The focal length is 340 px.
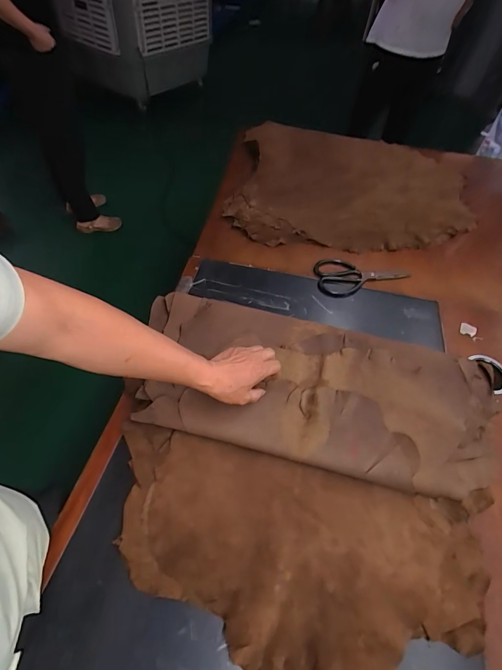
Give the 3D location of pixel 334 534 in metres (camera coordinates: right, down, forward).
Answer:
(0.121, 0.288, 0.495)

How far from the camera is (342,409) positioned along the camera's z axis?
59.5cm

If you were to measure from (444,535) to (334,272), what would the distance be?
0.578 meters

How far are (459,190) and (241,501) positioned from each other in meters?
1.230

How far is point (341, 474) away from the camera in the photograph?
1.772ft

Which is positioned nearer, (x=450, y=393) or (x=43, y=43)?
(x=450, y=393)

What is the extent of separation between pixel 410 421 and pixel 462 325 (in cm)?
35.2

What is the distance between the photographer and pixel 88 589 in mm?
454

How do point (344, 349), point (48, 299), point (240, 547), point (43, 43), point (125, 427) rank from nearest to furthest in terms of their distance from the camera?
point (48, 299) < point (240, 547) < point (125, 427) < point (344, 349) < point (43, 43)

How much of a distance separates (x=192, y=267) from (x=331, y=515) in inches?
24.16

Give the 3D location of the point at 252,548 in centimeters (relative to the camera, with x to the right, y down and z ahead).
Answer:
(0.3, 29.5, 47.3)

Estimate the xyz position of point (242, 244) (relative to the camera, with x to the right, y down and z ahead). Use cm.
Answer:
(-2.3, -23.9, 90.4)

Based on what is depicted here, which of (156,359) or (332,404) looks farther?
(332,404)

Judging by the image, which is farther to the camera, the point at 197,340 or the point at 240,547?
the point at 197,340

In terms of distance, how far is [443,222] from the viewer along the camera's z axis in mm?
1018

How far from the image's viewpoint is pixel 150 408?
558 millimetres

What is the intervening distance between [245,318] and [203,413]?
0.218 m

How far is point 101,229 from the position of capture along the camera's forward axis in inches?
89.94

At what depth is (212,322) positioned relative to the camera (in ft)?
2.254

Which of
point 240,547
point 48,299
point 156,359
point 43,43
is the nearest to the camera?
point 48,299

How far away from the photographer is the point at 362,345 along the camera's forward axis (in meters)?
0.655

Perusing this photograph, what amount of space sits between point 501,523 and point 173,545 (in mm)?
507

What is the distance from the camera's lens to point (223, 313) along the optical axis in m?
0.694
